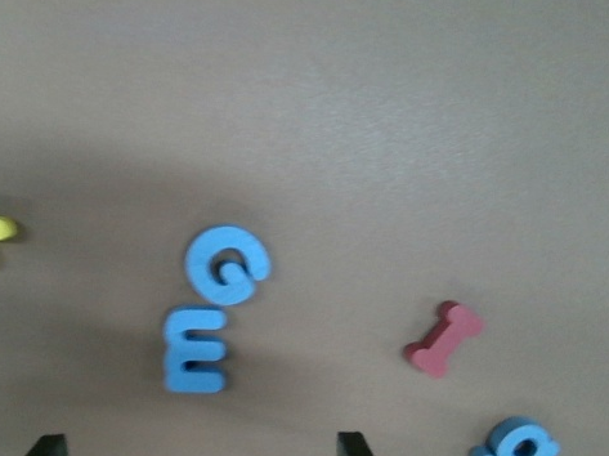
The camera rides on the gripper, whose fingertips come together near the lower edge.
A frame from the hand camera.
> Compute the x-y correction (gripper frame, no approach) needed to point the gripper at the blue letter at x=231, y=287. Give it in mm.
9 to the right, 45 up
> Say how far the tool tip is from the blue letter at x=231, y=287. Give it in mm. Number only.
63
